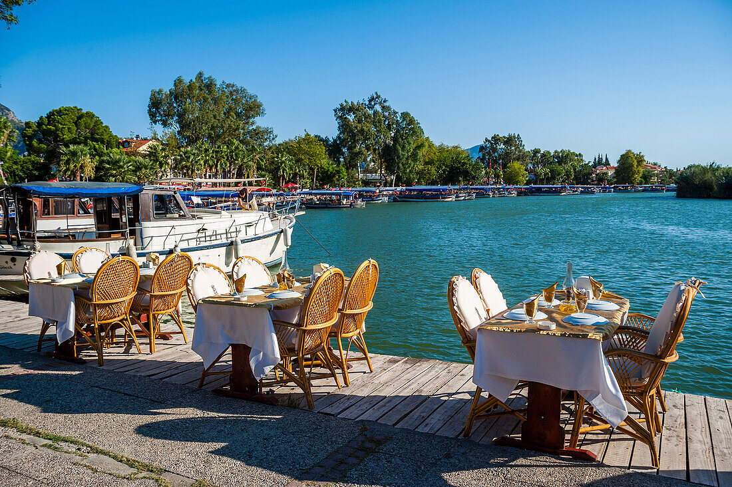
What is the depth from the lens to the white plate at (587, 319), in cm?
416.0
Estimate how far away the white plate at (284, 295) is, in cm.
530.1
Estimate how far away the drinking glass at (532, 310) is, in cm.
410.5
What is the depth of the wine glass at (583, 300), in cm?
446.1
